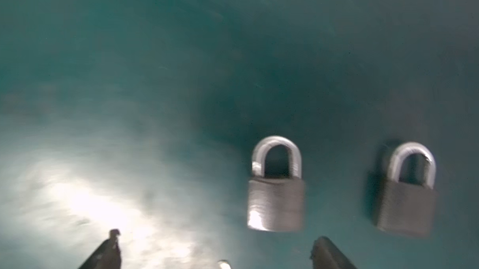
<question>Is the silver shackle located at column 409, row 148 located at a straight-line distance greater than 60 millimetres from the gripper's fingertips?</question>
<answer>yep</answer>
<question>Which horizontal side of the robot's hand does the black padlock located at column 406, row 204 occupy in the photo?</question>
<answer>right</answer>
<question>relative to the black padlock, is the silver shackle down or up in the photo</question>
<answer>up</answer>
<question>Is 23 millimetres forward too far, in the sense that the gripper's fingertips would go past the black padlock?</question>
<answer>nope</answer>
